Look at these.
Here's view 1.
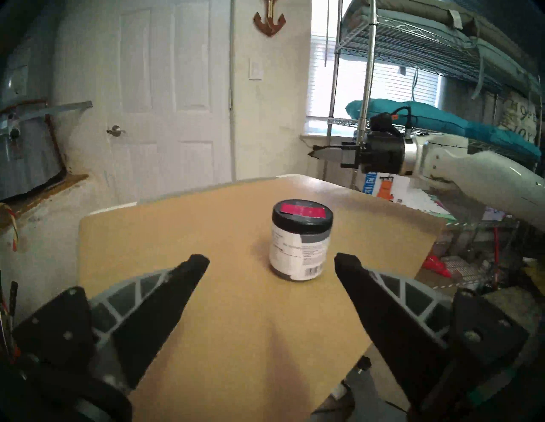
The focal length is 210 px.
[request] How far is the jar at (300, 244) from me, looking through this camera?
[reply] ~22.3 cm.
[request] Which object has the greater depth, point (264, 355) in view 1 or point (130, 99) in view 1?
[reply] Point (130, 99) in view 1.
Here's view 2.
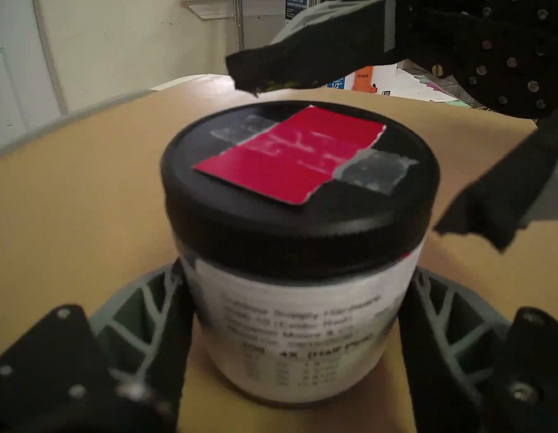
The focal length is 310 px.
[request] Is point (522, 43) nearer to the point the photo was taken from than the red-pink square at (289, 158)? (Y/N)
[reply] N.
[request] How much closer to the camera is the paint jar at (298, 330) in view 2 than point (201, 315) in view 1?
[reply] 12.0 cm.
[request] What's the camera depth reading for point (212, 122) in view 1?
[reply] ~118.1 cm.
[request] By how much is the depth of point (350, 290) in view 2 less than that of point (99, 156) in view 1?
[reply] 114.4 cm.
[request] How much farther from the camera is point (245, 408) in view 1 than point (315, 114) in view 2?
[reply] 2.9 cm.
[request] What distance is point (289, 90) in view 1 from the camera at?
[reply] ~108.2 cm.
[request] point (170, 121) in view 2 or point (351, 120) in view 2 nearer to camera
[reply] Point (351, 120) in view 2.
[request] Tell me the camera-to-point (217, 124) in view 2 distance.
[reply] ~8.8 cm.
